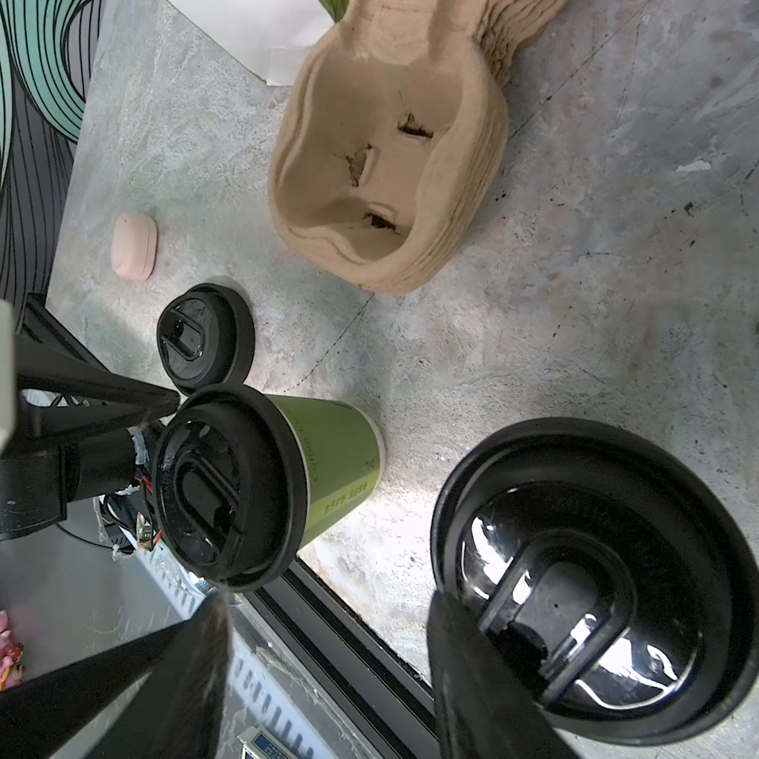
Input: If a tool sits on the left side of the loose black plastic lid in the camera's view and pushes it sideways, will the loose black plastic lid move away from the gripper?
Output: no
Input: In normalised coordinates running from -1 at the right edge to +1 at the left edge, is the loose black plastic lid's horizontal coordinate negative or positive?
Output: positive
